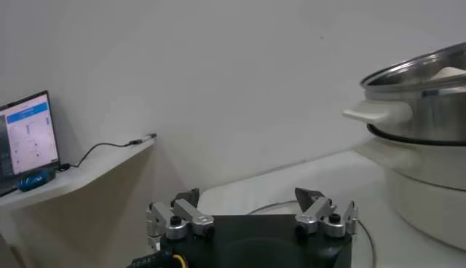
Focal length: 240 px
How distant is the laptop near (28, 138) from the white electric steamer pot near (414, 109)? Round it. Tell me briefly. 0.97 m
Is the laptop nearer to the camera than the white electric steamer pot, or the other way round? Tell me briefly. I'd say the white electric steamer pot.
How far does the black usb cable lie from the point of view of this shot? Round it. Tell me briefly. I'd estimate 0.65 m.
